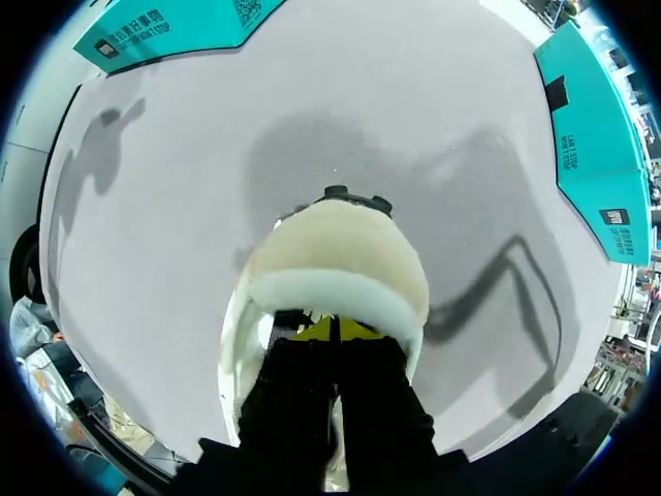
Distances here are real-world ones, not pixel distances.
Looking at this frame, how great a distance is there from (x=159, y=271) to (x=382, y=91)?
0.838 feet

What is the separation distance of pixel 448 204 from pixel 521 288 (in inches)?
5.03

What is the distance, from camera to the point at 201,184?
153mm

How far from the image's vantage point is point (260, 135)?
0.153 meters

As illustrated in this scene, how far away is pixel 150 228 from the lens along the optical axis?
15.3 cm

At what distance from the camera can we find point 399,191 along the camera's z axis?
0.156m

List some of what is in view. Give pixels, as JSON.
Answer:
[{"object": "padded heel collar", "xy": [341, 249]}]

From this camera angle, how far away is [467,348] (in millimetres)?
160

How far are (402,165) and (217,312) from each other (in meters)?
0.189

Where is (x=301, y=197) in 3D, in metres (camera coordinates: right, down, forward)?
(-0.025, -0.029, 0.155)

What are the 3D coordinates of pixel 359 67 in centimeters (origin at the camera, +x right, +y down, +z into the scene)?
(2.2, -15.2, 15.2)

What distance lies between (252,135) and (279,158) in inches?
1.28

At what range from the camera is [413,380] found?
160 mm

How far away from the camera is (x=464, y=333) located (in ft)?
0.524

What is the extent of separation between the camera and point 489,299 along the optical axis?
159 mm
